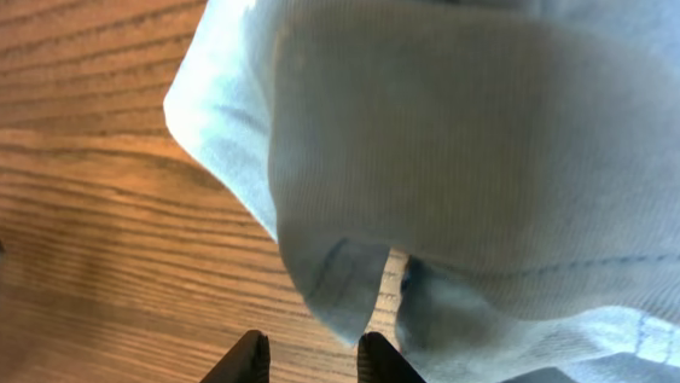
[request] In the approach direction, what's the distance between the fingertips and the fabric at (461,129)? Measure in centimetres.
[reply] I'd say 2 centimetres.
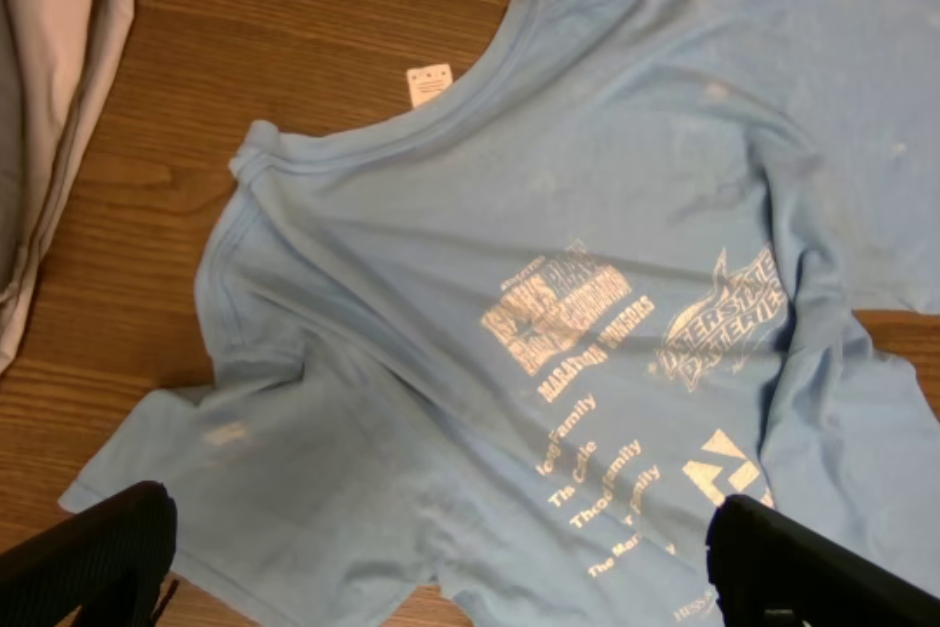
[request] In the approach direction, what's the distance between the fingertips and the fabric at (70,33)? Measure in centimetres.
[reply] I'd say 24 centimetres.
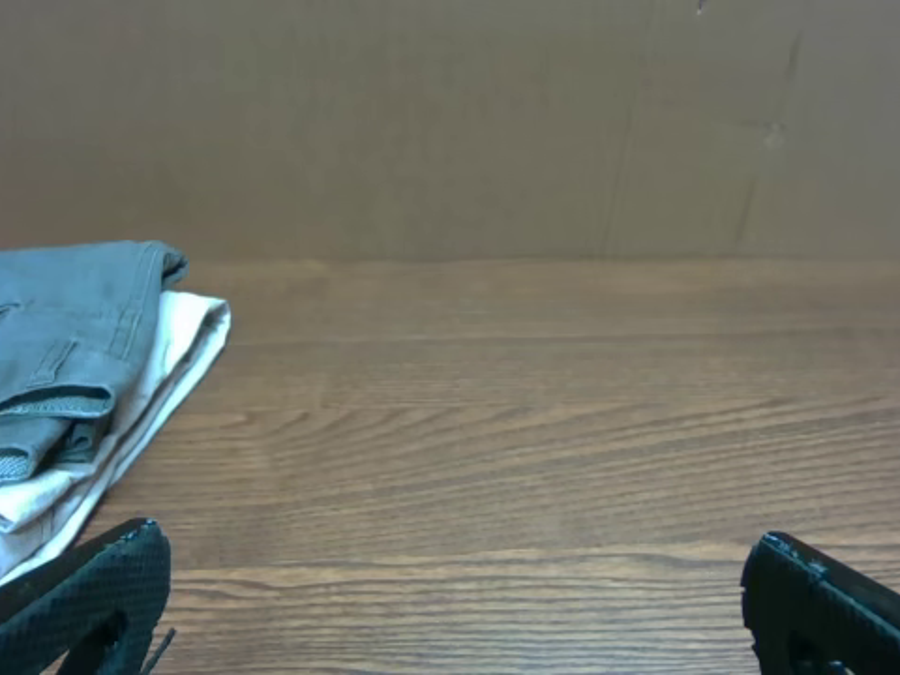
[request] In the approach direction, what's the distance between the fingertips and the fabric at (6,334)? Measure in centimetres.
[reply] I'd say 22 centimetres.
